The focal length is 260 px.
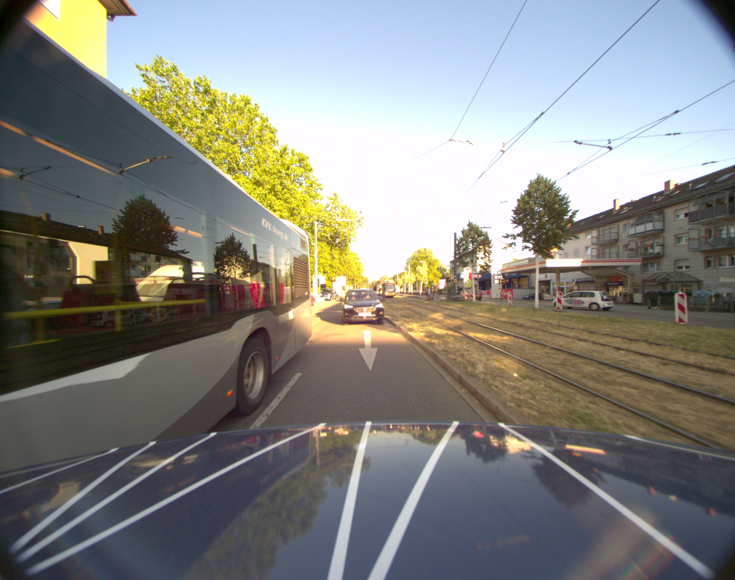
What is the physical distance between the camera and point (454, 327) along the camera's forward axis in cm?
1135

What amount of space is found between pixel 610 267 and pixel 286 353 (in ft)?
148

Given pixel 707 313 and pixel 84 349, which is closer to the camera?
pixel 84 349

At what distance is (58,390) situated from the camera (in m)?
1.24

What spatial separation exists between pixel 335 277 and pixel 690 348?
6483 cm

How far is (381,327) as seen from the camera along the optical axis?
11694 millimetres

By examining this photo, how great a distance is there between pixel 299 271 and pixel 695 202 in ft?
145

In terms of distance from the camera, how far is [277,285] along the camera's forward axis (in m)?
4.83

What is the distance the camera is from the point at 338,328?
11331mm

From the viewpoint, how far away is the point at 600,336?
882cm

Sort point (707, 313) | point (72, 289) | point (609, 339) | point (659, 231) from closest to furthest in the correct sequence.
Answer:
point (72, 289) → point (609, 339) → point (707, 313) → point (659, 231)

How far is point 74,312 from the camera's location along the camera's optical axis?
10.4ft

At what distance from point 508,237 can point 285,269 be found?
51.8 ft

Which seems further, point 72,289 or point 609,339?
point 609,339

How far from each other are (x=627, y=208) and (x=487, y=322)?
45.5 metres

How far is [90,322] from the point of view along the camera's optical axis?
3.14 metres

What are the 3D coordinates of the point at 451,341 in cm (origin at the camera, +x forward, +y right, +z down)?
(813, 259, 155)

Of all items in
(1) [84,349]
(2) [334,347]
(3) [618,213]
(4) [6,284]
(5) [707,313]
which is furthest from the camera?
(3) [618,213]

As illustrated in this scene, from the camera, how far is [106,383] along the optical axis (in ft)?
4.86

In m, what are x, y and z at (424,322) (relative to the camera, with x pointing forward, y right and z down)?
(12.80, 2.75, 1.46)

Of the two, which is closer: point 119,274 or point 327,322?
point 119,274

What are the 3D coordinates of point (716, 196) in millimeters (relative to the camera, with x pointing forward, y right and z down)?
(25932, 34912, -9666)

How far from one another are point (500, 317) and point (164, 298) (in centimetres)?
1499
